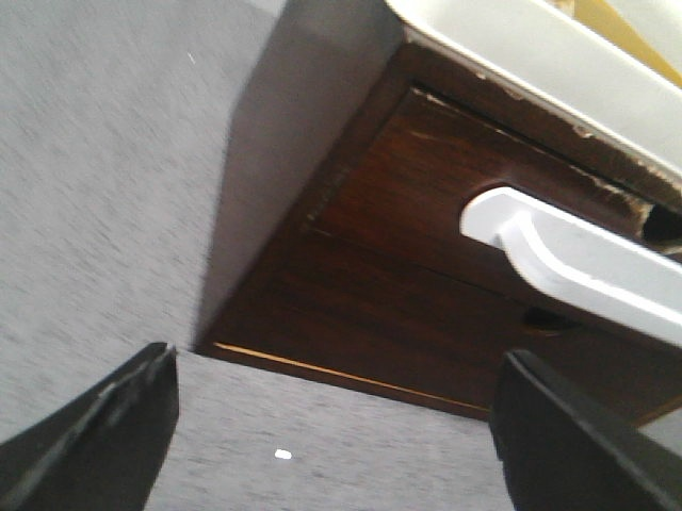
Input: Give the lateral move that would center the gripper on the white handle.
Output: Maybe 10.5 cm to the right.
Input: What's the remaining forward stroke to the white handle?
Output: About 10.8 cm along the axis.
